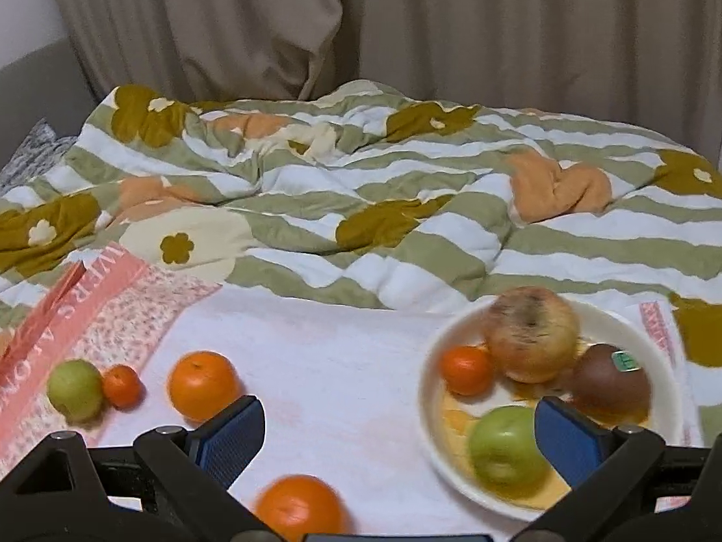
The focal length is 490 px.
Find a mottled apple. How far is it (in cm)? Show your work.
Pixel: (529, 334)
Edges: (531, 287), (531, 385)
Size in the image = 385 − 287 = 98 px
Physical size ≈ 7.2 cm
Depth = focal length × physical size / size in the image = 490 × 7.2 / 98 = 36.0 cm
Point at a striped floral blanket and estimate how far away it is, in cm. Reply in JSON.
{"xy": [453, 250], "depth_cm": 74.8}
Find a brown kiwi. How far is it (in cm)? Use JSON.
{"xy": [611, 384], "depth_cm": 31.8}
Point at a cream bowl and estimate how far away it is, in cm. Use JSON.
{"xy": [672, 408], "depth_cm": 30.7}
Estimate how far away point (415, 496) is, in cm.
31.0
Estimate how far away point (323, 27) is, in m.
1.184
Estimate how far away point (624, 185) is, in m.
0.901
